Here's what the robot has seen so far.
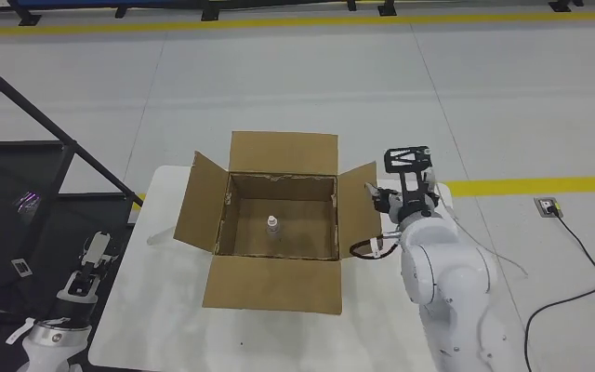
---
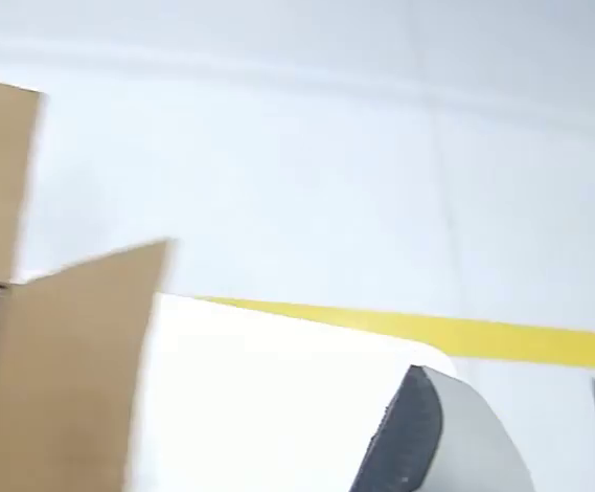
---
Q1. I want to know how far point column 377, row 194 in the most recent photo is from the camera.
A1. Somewhere near 136.9cm.

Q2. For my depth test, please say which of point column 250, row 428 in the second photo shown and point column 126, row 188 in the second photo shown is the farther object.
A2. Point column 126, row 188 in the second photo shown, I'd say.

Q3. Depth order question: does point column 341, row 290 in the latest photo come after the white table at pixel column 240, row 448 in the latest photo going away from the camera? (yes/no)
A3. yes

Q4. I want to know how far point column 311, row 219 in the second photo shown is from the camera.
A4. It's 126.7cm away.

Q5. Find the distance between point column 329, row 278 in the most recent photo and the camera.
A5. The depth is 119.9cm.

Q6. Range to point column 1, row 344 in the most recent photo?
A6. Roughly 24.9cm.

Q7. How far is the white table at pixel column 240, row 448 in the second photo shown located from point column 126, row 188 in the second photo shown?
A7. About 86.8cm, straight-line.

